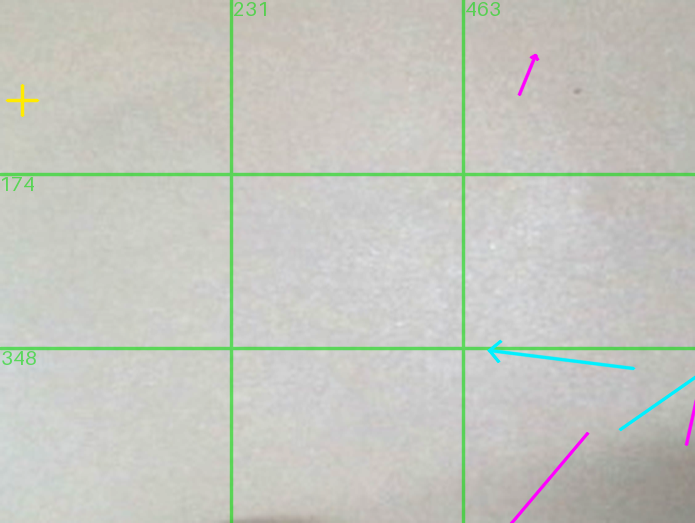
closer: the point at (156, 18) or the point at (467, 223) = the point at (467, 223)
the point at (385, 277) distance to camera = 0.210 m
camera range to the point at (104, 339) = 0.238 m
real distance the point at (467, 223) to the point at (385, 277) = 0.022 m
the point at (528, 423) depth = 0.195 m
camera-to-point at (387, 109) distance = 0.214 m
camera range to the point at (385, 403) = 0.208 m
